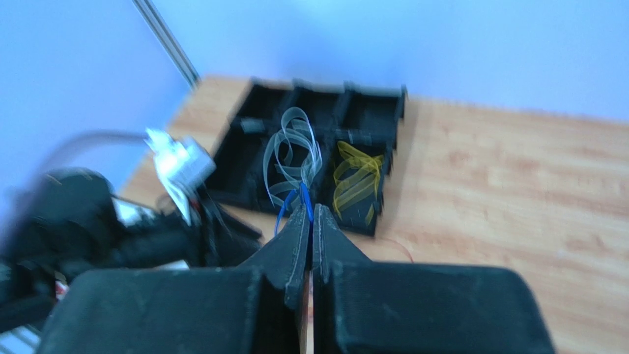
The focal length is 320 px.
<question>Where along the depth axis is the spot at x=267, y=159, counting from the camera? Round it. Say it as you would aloud.</question>
<answer>sixty-three centimetres</answer>
<question>Where along the depth axis is the spot at x=267, y=66, counting from the camera? Round it. Say it as you would aloud.</question>
<answer>eighty-three centimetres</answer>
<question>Where along the depth axis is the spot at x=592, y=150, counting from the camera? Round it. Say it as you would aloud.</question>
<answer>fifty-seven centimetres</answer>
<question>Where along the depth axis is the spot at x=90, y=254, counting from the camera? Round it. Say it as you would aloud.</question>
<answer>twenty-seven centimetres</answer>
<question>Where along the depth axis is the spot at x=426, y=16, counting from the camera? Round it. Say it as you would aloud.</question>
<answer>fifty-seven centimetres</answer>
